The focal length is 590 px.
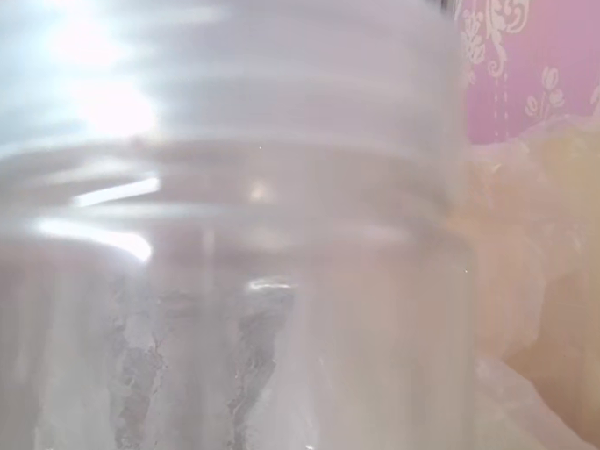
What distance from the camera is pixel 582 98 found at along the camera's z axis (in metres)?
0.718

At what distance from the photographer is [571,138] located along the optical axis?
0.917 feet

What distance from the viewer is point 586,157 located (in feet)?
0.920

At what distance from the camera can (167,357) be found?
5.3 centimetres

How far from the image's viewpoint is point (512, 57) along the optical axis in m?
0.788

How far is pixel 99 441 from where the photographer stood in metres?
0.052

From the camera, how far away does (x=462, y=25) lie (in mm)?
845
